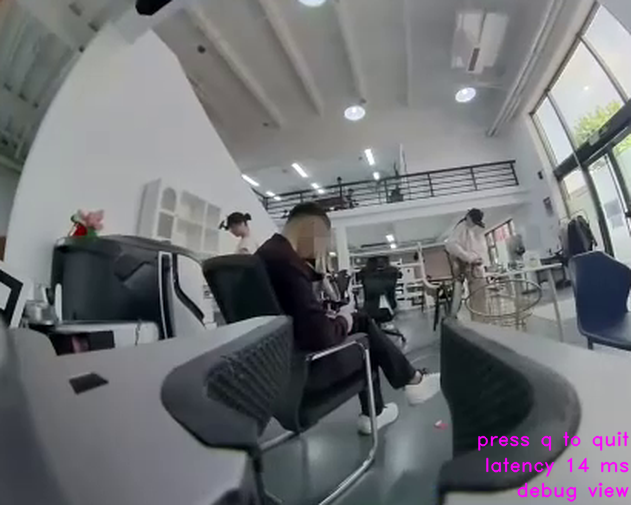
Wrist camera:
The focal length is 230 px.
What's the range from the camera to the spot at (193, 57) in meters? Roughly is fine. approx. 4.2 meters
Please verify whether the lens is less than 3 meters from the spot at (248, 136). no
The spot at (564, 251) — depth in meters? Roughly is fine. approx. 3.3 meters
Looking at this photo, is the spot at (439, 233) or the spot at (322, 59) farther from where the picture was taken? the spot at (439, 233)
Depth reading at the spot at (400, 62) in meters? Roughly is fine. approx. 4.2 meters
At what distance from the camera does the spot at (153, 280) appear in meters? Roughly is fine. approx. 1.1 meters
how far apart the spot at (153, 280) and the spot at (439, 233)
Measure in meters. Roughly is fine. approx. 6.5 meters
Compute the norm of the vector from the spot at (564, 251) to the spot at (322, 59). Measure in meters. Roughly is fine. approx. 7.2 meters
